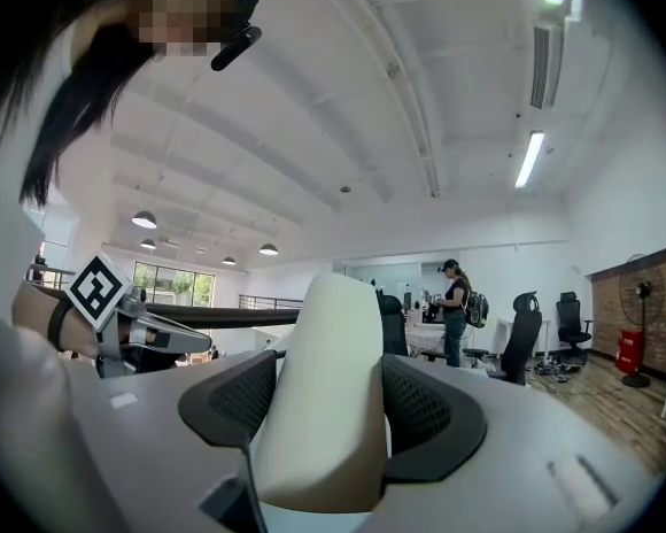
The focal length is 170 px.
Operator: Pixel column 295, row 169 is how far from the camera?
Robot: 3.2 m
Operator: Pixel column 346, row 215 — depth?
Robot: 4.5 m
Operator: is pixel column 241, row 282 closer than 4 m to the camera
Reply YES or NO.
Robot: NO
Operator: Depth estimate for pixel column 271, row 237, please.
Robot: 5.7 m
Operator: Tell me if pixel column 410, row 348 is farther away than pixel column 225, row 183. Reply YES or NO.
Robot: NO
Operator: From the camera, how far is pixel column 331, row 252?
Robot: 4.6 m
